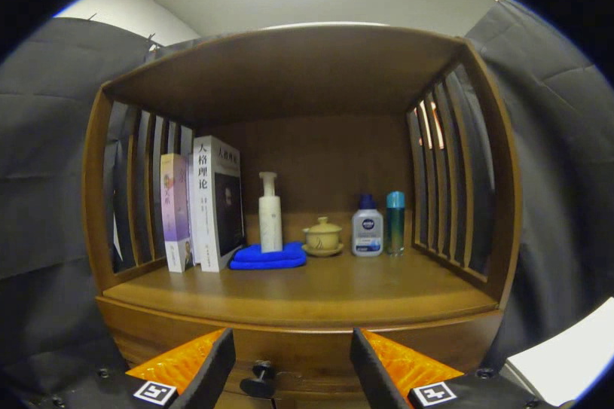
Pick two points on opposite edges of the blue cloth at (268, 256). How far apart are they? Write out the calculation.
Actual span ≈ 12.7 cm
Edges: (233, 258), (305, 254)
Apparent span = √((305 − 233)² + (258 − 254)²) = 72 px
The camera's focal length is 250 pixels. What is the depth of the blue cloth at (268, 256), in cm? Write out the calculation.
Distance from the camera = focal length × actual span / apparent span = 250 × 12.7 / 72 = 44.1 cm
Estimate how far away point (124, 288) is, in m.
0.30
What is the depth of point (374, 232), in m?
0.46
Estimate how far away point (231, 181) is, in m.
0.48
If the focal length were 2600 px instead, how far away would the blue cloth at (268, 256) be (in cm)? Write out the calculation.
Distance from the camera = focal length × actual span / apparent span = 2600 × 12.7 / 72 = 458.6 cm
